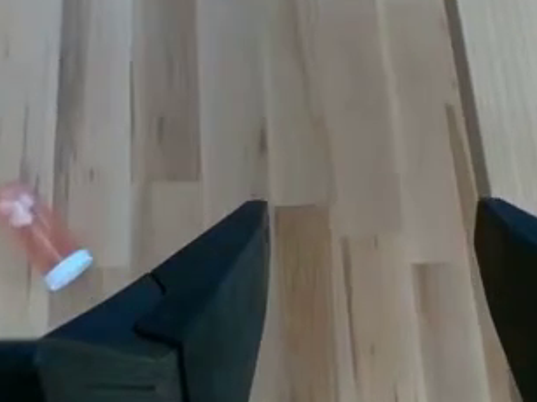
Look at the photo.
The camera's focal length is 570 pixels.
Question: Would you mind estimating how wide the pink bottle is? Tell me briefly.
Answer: The pink bottle is roughly 24 mm across.

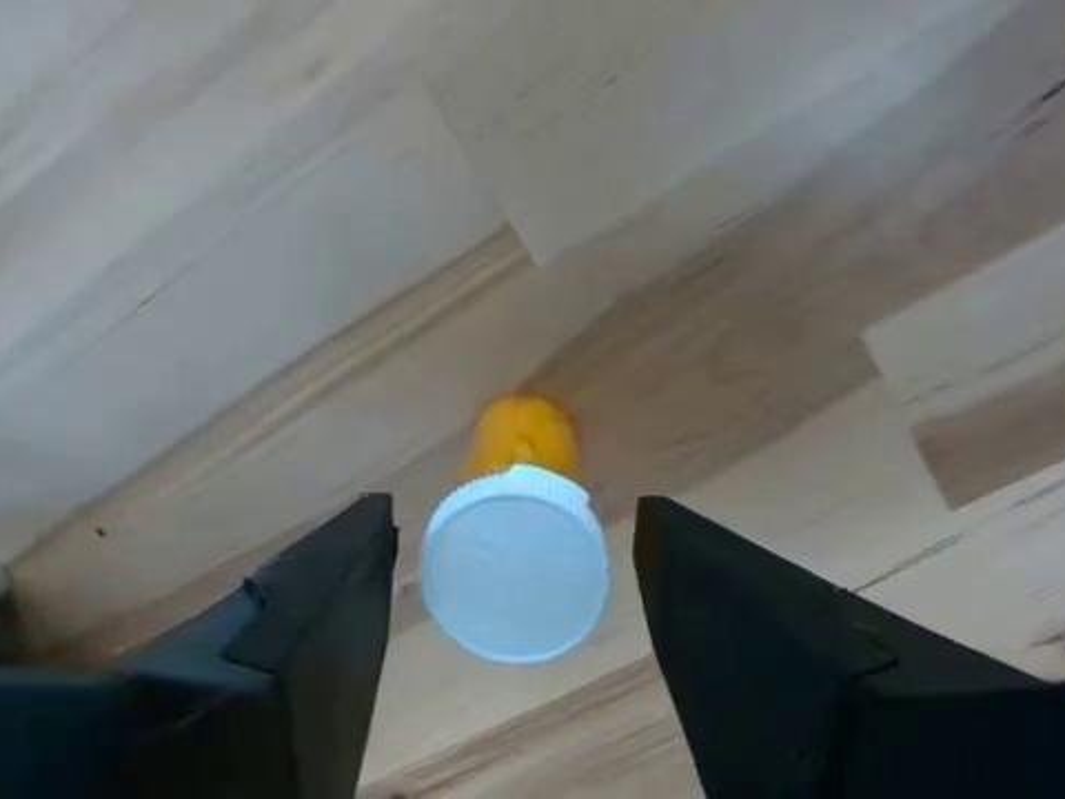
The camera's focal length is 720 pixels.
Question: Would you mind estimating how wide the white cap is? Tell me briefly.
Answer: The white cap is roughly 25 mm across.

